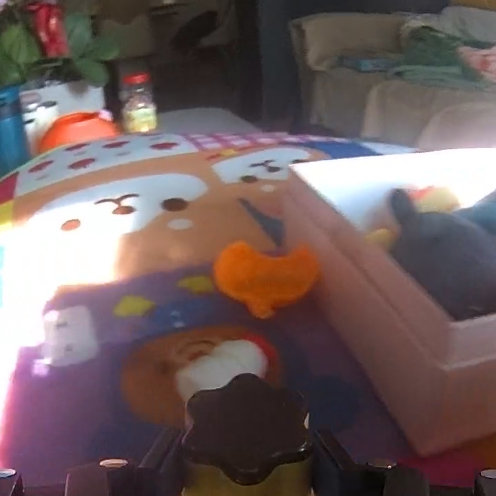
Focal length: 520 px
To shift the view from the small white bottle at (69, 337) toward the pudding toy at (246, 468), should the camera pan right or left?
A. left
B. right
B

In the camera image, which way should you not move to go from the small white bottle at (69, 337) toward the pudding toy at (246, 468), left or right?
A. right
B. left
B

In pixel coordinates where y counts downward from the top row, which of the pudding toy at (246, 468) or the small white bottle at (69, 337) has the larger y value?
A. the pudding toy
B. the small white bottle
A

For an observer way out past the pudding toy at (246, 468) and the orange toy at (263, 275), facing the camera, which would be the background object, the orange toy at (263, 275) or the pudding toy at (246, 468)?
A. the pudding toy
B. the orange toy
A

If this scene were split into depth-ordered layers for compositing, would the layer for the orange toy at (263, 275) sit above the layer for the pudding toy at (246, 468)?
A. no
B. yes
A

